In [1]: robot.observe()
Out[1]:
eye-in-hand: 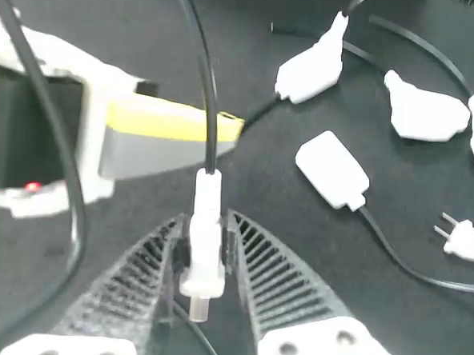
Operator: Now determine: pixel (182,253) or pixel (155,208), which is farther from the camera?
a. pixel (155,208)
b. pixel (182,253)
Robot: a.
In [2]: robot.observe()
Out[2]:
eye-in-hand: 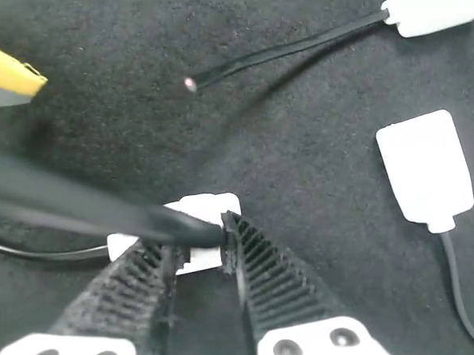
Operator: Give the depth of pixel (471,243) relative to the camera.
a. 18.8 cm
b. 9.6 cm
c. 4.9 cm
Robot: a.
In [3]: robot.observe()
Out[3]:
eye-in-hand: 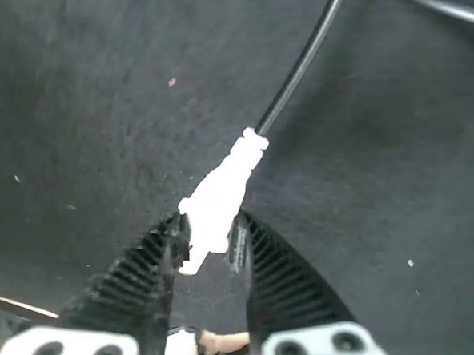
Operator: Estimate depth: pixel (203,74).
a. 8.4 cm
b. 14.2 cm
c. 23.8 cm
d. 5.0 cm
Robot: b.
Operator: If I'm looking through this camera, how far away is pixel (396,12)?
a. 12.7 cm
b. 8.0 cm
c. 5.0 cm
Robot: a.
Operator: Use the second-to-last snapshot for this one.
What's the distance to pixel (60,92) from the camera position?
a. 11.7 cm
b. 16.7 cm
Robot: b.
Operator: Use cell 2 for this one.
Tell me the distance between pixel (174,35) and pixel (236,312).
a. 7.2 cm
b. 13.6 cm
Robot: b.
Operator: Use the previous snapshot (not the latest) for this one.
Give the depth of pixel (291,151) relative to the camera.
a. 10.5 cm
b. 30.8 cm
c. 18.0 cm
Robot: c.
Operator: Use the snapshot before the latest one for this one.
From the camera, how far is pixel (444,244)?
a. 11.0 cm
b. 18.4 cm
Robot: b.
